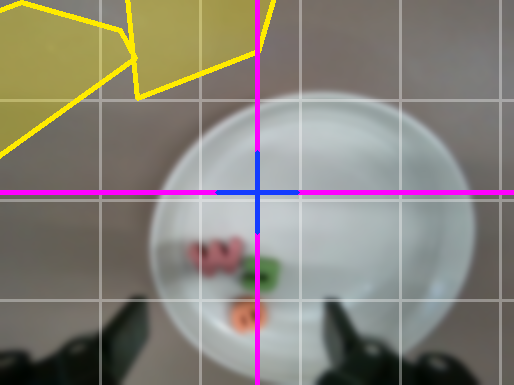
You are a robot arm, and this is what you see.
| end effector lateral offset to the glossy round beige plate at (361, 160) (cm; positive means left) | -7.5 |
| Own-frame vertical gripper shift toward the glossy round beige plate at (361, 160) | up |
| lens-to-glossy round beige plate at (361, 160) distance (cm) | 19.4 |
